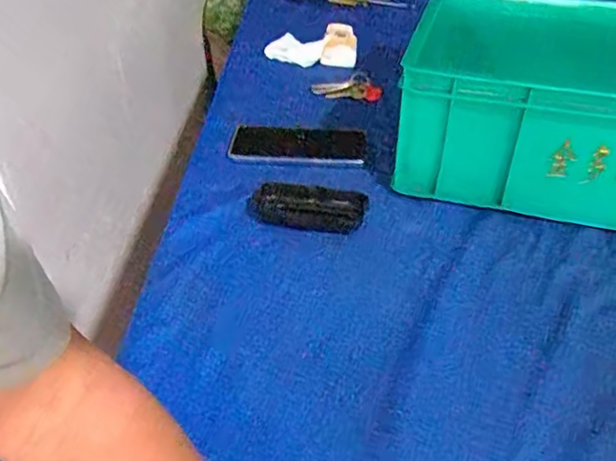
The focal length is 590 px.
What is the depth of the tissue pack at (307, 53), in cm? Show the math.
Opposite edges: (265, 46), (357, 48)
Actual size ≈ 14.7 cm
Apparent size = √((357 − 265)² + (48 − 46)²) = 92 px
Depth = focal length × actual size / apparent size = 590 × 14.7 / 92 = 94.3 cm
